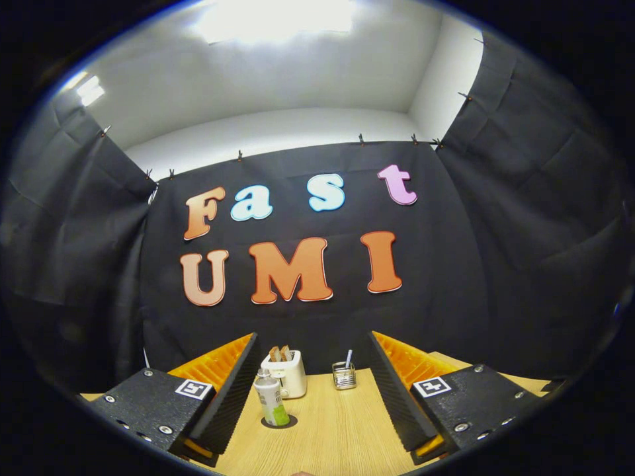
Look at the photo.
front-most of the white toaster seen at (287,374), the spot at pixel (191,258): the white toaster seen at (287,374)
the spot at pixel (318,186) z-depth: 1.055 m
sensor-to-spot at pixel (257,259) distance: 0.887 m
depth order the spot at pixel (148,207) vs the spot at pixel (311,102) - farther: the spot at pixel (311,102)
